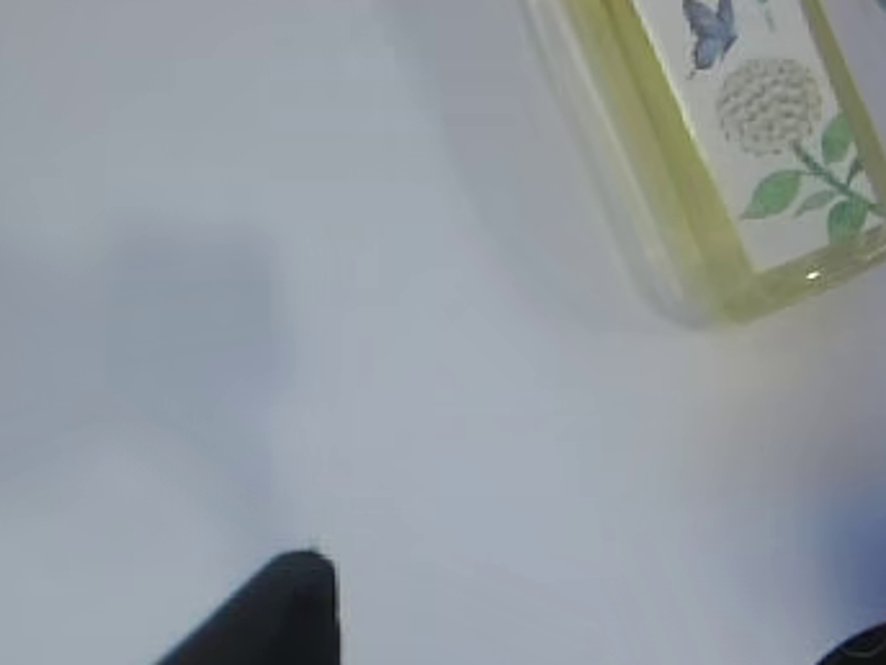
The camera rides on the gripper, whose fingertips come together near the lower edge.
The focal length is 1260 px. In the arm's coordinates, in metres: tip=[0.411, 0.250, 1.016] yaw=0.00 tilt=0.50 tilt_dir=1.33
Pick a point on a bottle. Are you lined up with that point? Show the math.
Bottle: pixel (706, 39)
Where the gripper would land: (505, 510)
Gap right in the image ~ 0.048 m
Gap up in the image ~ 0.124 m
Image right, in the arm's axes = (cos(yaw), sin(yaw)) = (cos(0.00), sin(0.00)) = (1.000, 0.000)
Image up, in the arm's axes = (-sin(yaw), cos(yaw)) = (0.000, 1.000)
Move = gap right * image right + gap up * image up = 0.048 * (1.000, 0.000) + 0.124 * (0.000, 1.000) = (0.048, 0.124) m
Goal = tip + move = (0.411, 0.250) + (0.048, 0.124) = (0.459, 0.374) m
Length of the move = sqrt(0.048**2 + 0.124**2) = 0.133 m
Lined up (within 0.02 m)? 0.133 >= 0.02, so no
